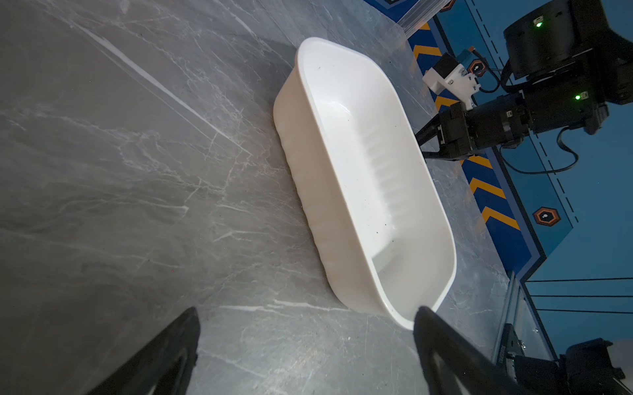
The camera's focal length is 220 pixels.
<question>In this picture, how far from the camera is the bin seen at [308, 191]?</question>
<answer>about 19.7 centimetres</answer>
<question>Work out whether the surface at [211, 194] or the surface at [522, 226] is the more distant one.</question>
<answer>the surface at [522, 226]</answer>
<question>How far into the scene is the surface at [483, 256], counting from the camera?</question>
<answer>about 49.4 centimetres</answer>
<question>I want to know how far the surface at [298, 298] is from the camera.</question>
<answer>about 18.5 centimetres</answer>
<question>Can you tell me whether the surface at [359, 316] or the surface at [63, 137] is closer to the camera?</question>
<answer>the surface at [63, 137]</answer>
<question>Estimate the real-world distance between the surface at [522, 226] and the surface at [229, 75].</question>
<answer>about 75.9 centimetres</answer>
